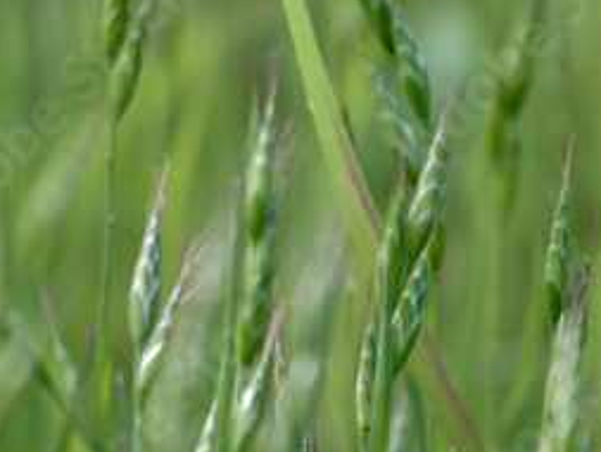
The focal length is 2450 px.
[request] Need the camera-distance difference: the spot at (131, 158) minus the grass seed head at (148, 274). Tell me briefly.
[reply] Approximately 5.3 inches.
[request] In this image, is the spot at (378, 348) over 4 inches away from the camera? (Y/N)
[reply] Y
[request] What's the distance between the spot at (74, 89) and the grass seed head at (148, 274)? Tell me briefly.
[reply] About 5.5 inches.
[request] Looking at this photo, what's the depth of the spot at (409, 260)? Answer in a sentence.
[reply] I'd estimate 9.3 inches.
[request] distance the spot at (131, 158) and the spot at (378, 348)
Tell me briefly.
[reply] 5.8 inches
